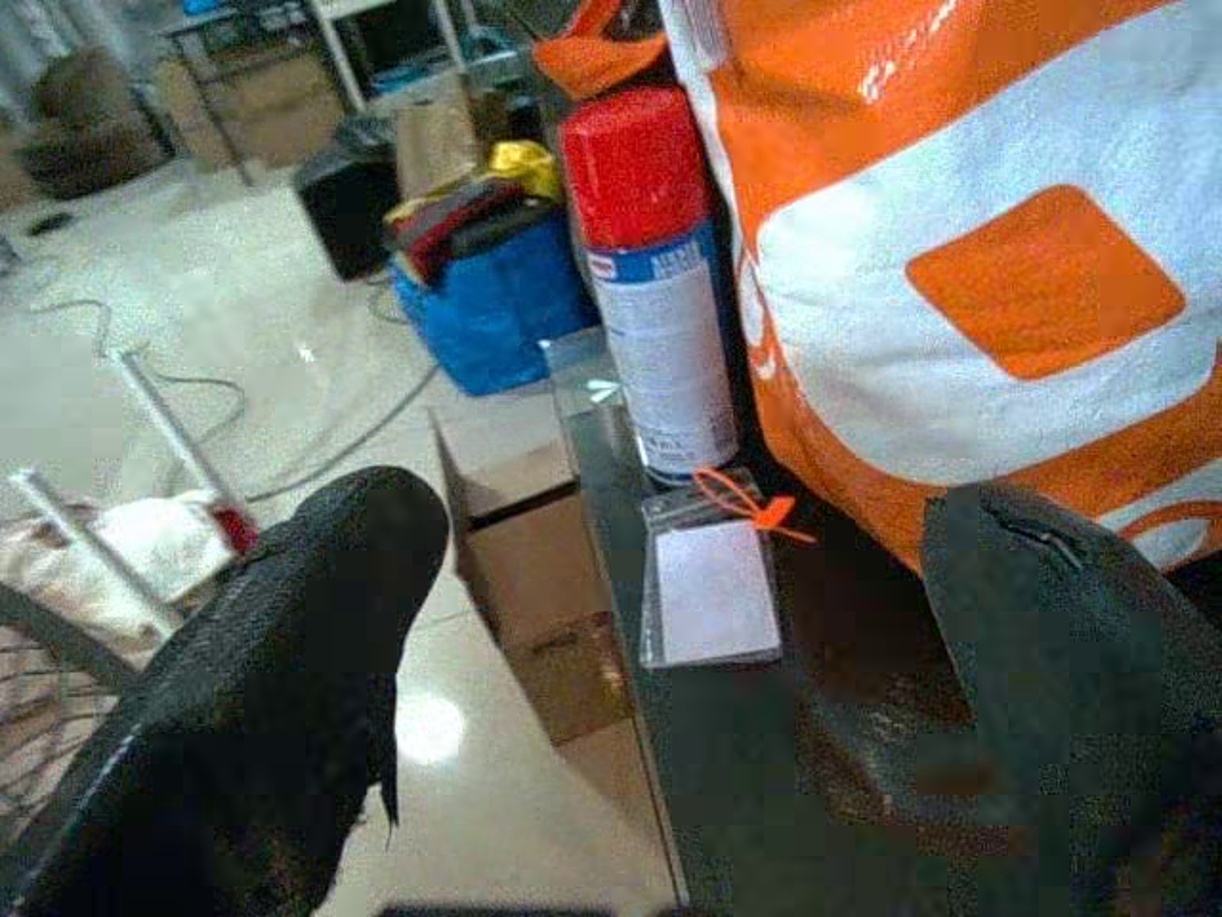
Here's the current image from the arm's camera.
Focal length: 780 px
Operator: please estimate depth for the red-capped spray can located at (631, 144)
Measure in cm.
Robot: 31.3
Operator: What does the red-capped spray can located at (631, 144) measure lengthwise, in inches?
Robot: 7.5
